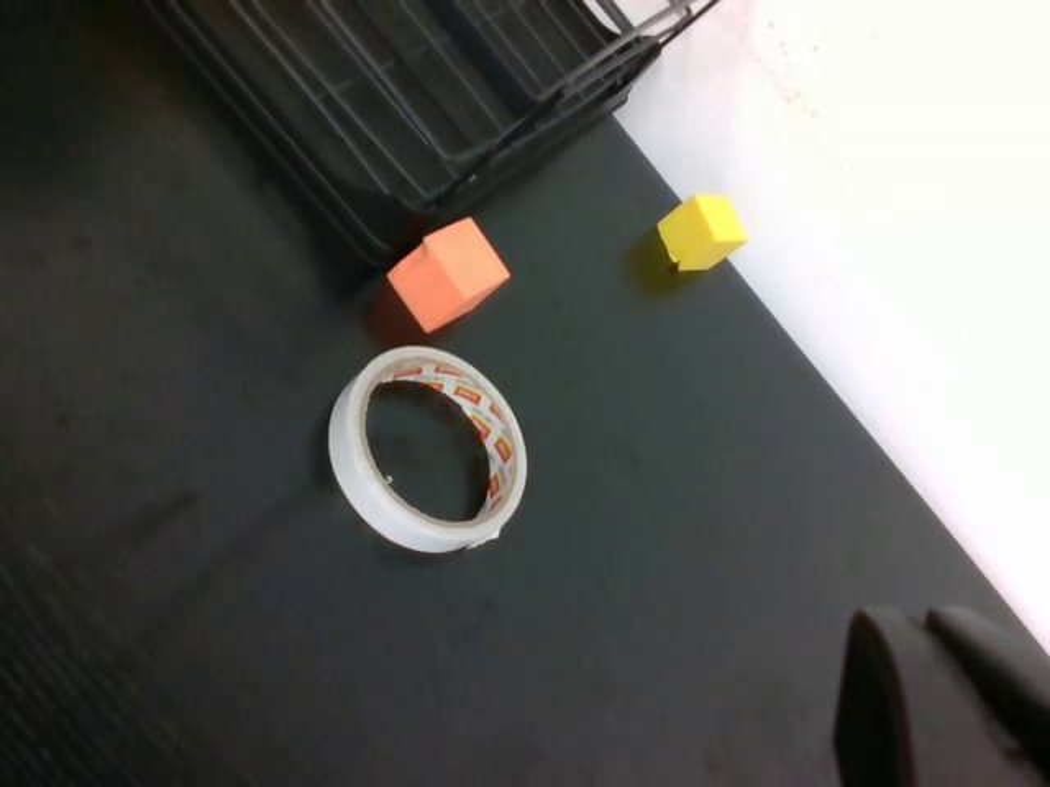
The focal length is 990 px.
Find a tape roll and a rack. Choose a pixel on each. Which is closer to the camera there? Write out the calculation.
Tape roll: pixel (438, 369), depth ~ 48.8 cm
Rack: pixel (399, 107), depth ~ 55.2 cm
Depths: 48.8 < 55.2
Answer: tape roll
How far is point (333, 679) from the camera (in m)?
0.398
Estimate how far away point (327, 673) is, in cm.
39.8
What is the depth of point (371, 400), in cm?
47.0
